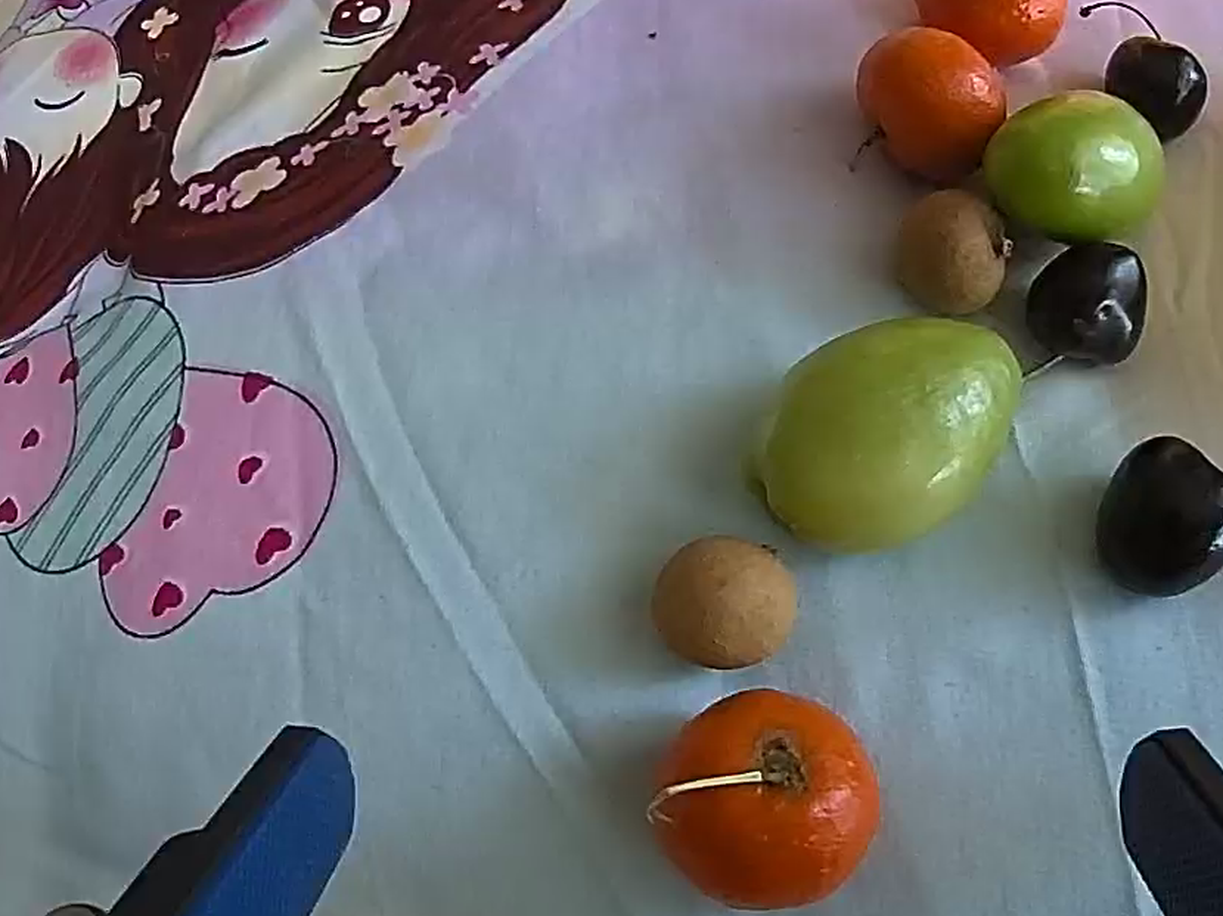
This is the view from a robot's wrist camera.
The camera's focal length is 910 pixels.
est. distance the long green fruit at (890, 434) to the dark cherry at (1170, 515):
5.7 centimeters
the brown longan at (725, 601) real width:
2.5 centimeters
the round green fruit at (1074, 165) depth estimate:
16.8 centimeters
